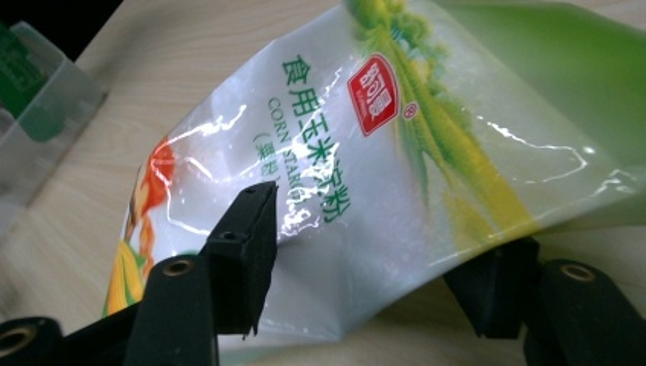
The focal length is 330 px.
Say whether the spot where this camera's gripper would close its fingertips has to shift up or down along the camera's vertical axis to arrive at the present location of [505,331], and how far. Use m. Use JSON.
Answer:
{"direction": "down", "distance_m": 0.026}

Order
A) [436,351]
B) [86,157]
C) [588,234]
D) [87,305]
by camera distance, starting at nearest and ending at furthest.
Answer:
[588,234] → [436,351] → [87,305] → [86,157]

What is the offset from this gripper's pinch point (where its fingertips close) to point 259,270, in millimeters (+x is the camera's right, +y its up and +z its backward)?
(-24, -15, 32)

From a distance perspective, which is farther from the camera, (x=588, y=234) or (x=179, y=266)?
(x=588, y=234)

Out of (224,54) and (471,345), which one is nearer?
(471,345)

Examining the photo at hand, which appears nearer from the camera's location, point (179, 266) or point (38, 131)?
point (179, 266)

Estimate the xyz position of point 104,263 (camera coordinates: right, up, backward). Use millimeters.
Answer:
(-152, -56, -229)

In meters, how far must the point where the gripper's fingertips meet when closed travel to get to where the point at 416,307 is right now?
0.047

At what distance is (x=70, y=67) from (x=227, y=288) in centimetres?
40.4

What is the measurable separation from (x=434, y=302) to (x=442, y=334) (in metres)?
0.011

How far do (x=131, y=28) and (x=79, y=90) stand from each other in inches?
6.74

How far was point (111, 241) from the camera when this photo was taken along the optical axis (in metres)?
0.237

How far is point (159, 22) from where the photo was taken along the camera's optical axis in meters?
0.428

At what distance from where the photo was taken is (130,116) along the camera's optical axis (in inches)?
12.92

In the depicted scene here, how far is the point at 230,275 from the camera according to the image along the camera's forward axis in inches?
2.76

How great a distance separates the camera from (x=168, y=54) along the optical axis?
357 mm

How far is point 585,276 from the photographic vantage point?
0.209 feet

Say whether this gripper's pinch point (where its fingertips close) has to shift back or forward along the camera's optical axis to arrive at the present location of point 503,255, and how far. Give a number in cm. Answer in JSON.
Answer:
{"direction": "back", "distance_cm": 4.3}

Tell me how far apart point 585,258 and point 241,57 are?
0.844 ft

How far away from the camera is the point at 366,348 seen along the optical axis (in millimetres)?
106

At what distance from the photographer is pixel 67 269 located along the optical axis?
25.0 cm

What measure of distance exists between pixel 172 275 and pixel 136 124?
29.7cm

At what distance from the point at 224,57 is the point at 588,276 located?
28.8cm

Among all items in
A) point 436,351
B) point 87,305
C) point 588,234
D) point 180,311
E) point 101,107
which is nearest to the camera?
point 180,311

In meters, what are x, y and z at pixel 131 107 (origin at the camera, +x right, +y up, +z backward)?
(-0.196, 0.077, -0.338)

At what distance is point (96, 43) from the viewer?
0.548 metres

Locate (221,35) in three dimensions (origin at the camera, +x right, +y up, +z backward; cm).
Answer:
(-9.5, 13.8, -31.0)
